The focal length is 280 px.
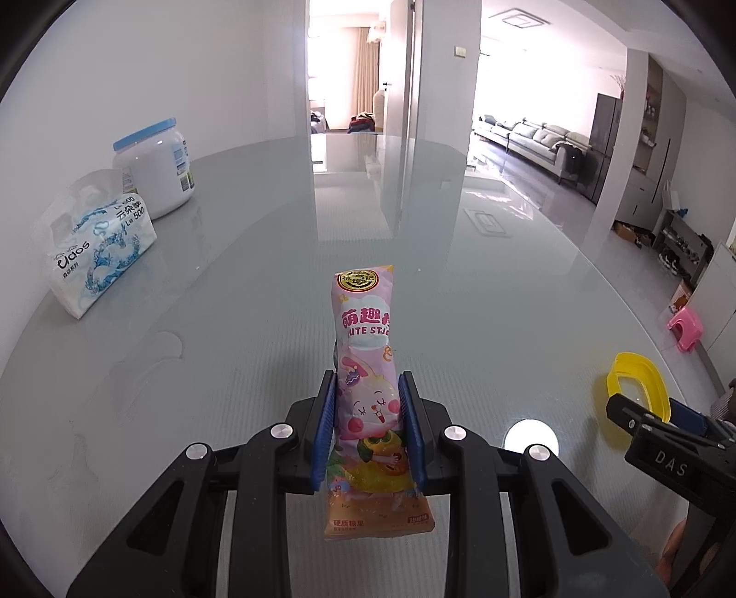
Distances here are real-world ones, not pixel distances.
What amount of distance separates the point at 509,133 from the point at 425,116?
398.5 centimetres

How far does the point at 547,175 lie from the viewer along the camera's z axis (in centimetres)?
352.4

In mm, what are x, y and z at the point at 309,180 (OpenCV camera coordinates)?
(-99, -214, 435)

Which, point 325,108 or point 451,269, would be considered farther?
point 325,108

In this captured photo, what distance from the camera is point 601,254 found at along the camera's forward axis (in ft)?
6.03

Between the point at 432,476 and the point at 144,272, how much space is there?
0.34m

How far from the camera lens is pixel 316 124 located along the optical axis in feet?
10.49

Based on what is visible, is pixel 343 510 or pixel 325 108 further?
pixel 325 108

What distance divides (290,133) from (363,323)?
2052 millimetres

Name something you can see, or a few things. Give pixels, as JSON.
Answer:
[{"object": "grey glossy glass-topped table", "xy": [258, 285]}, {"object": "yellow rounded-square plastic ring", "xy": [637, 384]}, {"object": "light blue lid", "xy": [146, 133]}]

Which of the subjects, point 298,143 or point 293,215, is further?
point 298,143

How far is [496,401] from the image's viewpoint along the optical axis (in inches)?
6.25

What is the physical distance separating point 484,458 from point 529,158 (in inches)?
206.76

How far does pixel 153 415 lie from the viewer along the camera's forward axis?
13.8 cm

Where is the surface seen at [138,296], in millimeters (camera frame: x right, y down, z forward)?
(-238, -12, 221)

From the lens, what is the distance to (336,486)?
8.6 centimetres

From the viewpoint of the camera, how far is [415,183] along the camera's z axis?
432 millimetres

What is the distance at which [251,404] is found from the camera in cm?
15.4
